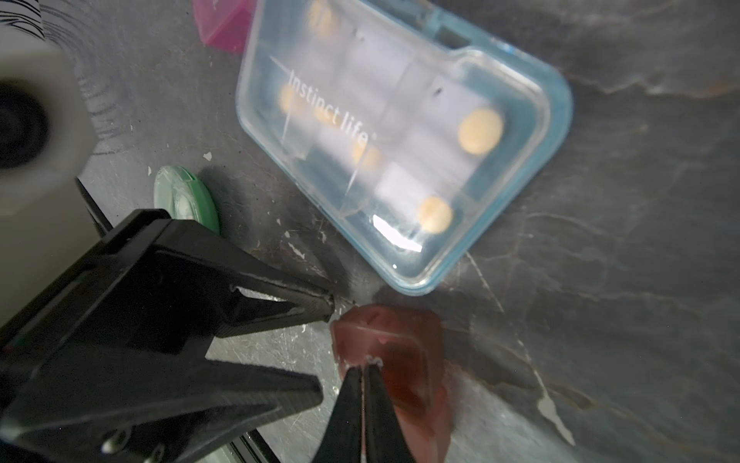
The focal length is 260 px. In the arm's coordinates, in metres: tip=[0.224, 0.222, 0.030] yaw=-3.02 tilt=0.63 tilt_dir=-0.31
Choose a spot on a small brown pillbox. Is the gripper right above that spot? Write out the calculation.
Small brown pillbox: at (395, 352)
Going straight down, the gripper lands at: (397, 340)
Gap right in the picture ≈ 0.010 m
Gap up in the picture ≈ 0.011 m, ignoring height (the point only appears below the landing spot because of the viewpoint)
Picture right, in the arm's axes = (cos(yaw), sin(yaw)) = (cos(-3.02), sin(-3.02)) = (-0.993, -0.121)
Picture up, in the arm's axes = (-sin(yaw), cos(yaw)) = (0.121, -0.993)
Move = gap right · picture right + gap up · picture up = 0.010 · (-0.993, -0.121) + 0.011 · (0.121, -0.993) = (-0.009, -0.012) m
Target = tip + move = (0.224, 0.222) + (-0.009, -0.012) = (0.215, 0.210) m
Distance to move = √((-0.009)² + (-0.012)²) = 0.015 m
Lined up (within 0.02 m)? 0.015 < 0.02, so yes
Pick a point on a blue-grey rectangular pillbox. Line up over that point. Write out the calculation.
Blue-grey rectangular pillbox: at (399, 152)
Going straight down, the gripper lands at: (397, 340)
Gap right in the picture ≈ 0.003 m
Gap up in the picture ≈ 0.075 m
Picture right, in the arm's axes = (cos(yaw), sin(yaw)) = (cos(-3.02), sin(-3.02)) = (-0.993, -0.121)
Picture up, in the arm's axes = (-sin(yaw), cos(yaw)) = (0.121, -0.993)
Move = gap right · picture right + gap up · picture up = 0.003 · (-0.993, -0.121) + 0.075 · (0.121, -0.993) = (0.006, -0.075) m
Target = tip + move = (0.224, 0.222) + (0.006, -0.075) = (0.230, 0.147) m
Distance to move = √(0.006² + (-0.075)²) = 0.075 m
Lined up to begin with (within 0.02 m)? 0.075 ≥ 0.02, so no
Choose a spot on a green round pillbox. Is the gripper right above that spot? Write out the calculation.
Green round pillbox: at (187, 196)
Going straight down, the gripper lands at: (397, 340)
Gap right in the picture ≈ -0.144 m
Gap up in the picture ≈ 0.054 m
Picture right, in the arm's axes = (cos(yaw), sin(yaw)) = (cos(-3.02), sin(-3.02)) = (-0.993, -0.121)
Picture up, in the arm's axes = (-sin(yaw), cos(yaw)) = (0.121, -0.993)
Move = gap right · picture right + gap up · picture up = -0.144 · (-0.993, -0.121) + 0.054 · (0.121, -0.993) = (0.150, -0.036) m
Target = tip + move = (0.224, 0.222) + (0.150, -0.036) = (0.374, 0.186) m
Distance to move = √(0.150² + (-0.036)²) = 0.154 m
Lined up (within 0.02 m)? 0.154 ≥ 0.02, so no
